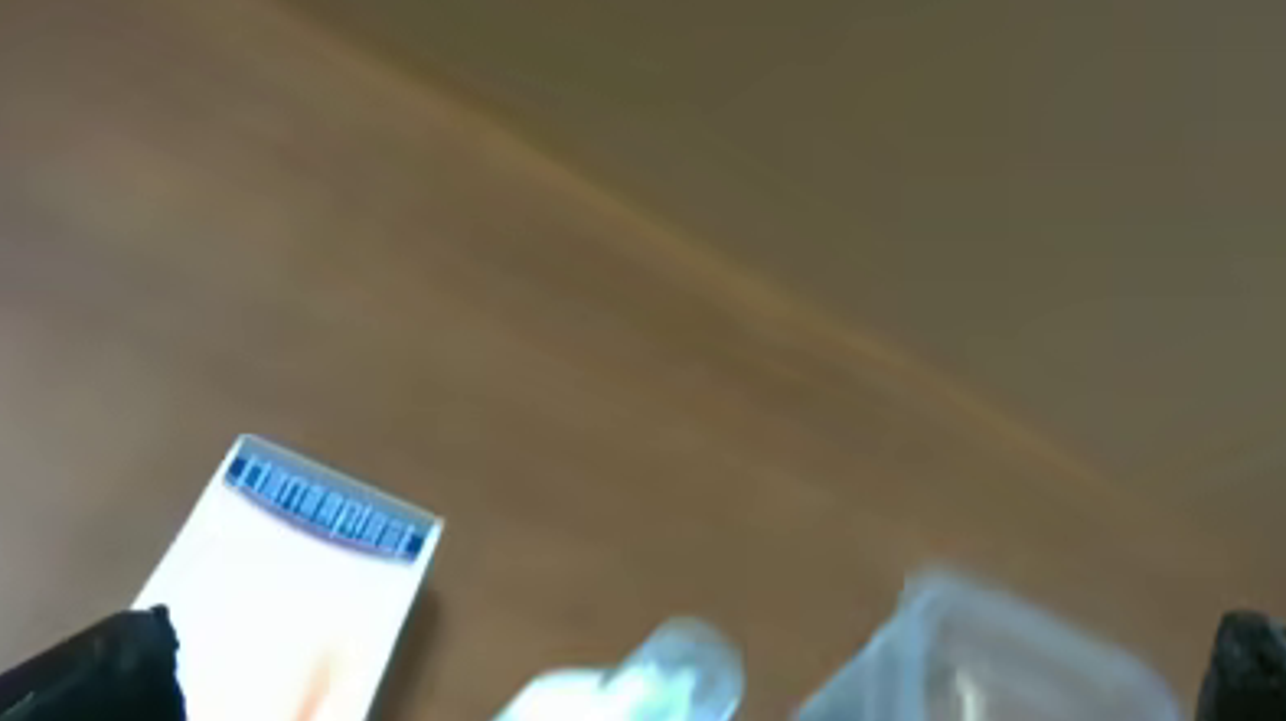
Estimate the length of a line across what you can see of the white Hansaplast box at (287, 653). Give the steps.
True size ≈ 7.8 cm
Endpoints: (142, 597), (376, 688)
Apparent size = sqrt((376 - 142)^2 + (688 - 597)^2) = 251 px
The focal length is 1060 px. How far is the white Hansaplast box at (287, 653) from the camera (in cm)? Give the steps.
Distance = focal length * true size / apparent size = 1060 * 7.8 / 251 = 32.9 cm
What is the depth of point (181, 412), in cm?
41.5
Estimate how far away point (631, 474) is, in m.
0.506
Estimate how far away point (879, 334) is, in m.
0.677
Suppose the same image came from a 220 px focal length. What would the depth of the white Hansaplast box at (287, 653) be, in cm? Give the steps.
Distance = focal length * true size / apparent size = 220 * 7.8 / 251 = 6.8 cm
